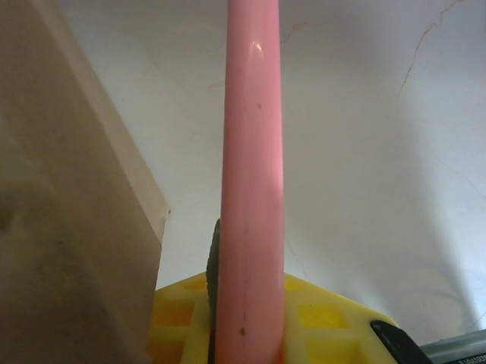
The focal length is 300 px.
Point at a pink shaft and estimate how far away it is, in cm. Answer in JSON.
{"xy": [250, 292], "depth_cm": 5.8}
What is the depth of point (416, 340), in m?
0.253
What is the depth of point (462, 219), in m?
0.264
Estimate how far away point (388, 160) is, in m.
0.243
